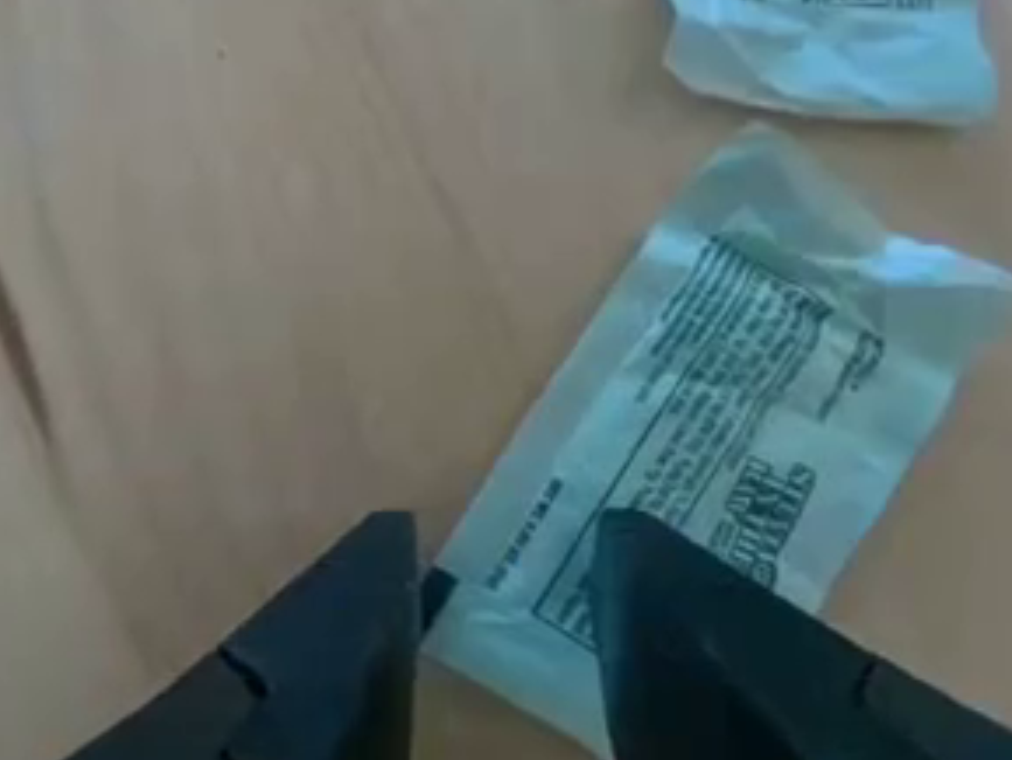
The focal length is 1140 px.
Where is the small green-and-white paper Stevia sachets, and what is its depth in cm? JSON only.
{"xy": [723, 443], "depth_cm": 10.7}
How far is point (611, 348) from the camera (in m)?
0.107
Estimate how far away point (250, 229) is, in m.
0.105
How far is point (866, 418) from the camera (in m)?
0.108
